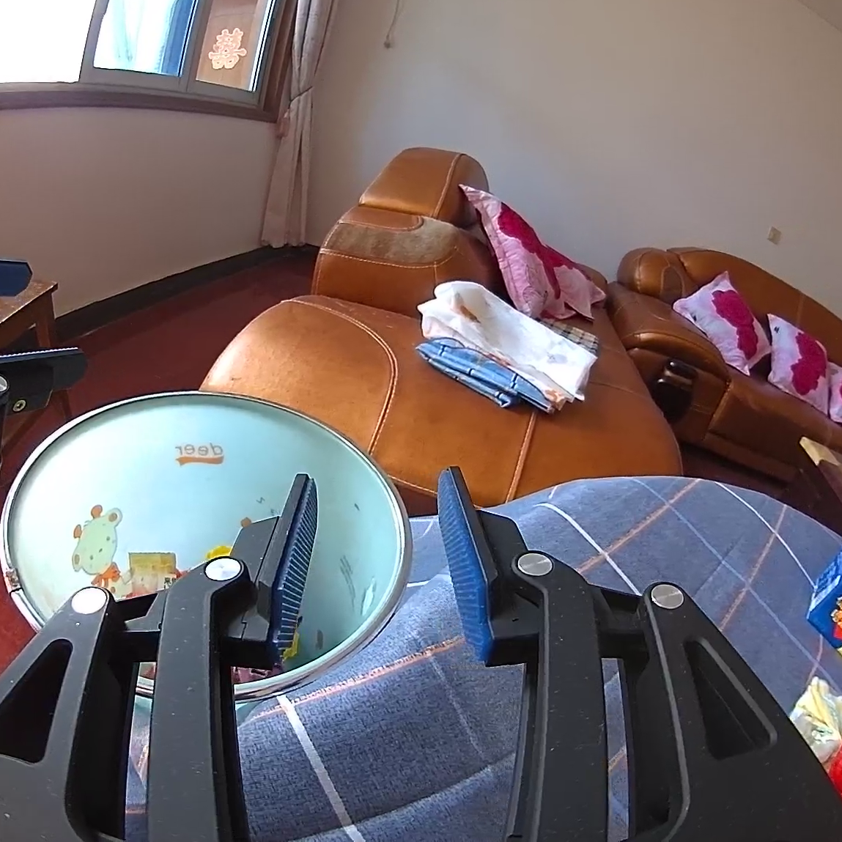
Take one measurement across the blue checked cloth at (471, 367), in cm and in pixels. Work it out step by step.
True span ≈ 28.1 cm
Edges: (426, 341), (548, 412)
Span in pixels = √((548 - 426)² + (412 - 341)²) = 141 px
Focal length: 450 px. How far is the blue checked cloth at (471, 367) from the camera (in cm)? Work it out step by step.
Depth = focal length · true span / span in pixels = 450 · 28.1 / 141 = 89.7 cm
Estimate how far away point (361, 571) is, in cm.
27.4
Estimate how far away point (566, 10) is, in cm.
176.7
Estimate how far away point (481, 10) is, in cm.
191.8
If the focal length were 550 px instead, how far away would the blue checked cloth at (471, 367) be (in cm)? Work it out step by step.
Depth = focal length · true span / span in pixels = 550 · 28.1 / 141 = 109.6 cm
